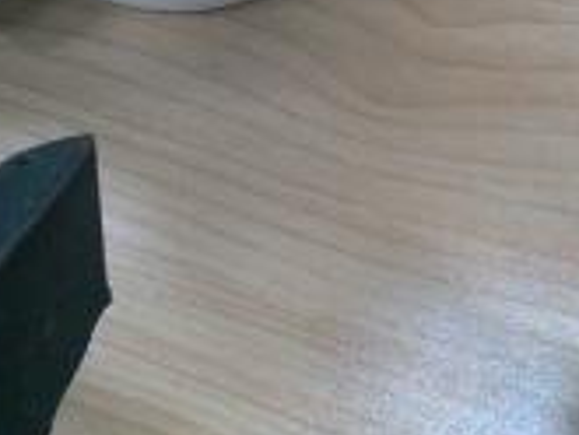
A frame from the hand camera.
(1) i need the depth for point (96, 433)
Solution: 13.4cm
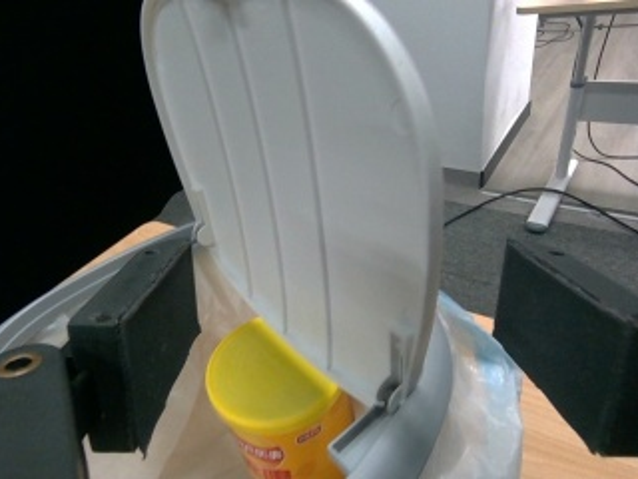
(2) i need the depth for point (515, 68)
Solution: 183.2cm
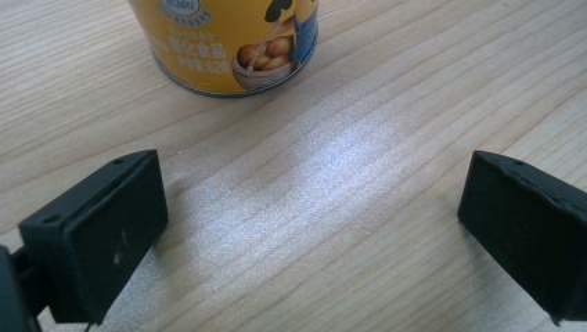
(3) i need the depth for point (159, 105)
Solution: 11.4cm
